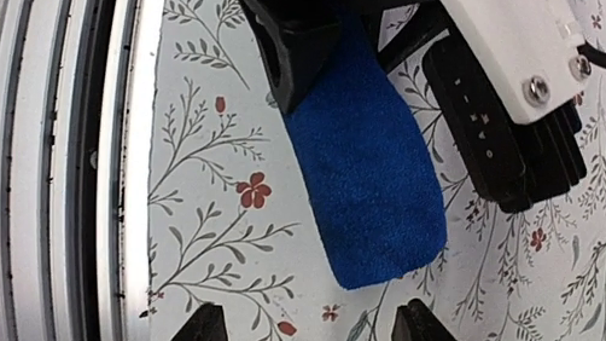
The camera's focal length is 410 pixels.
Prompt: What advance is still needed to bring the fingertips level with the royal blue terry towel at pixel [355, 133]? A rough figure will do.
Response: approx. 0.09 m

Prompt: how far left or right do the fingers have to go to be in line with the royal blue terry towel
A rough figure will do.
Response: 0.02 m right

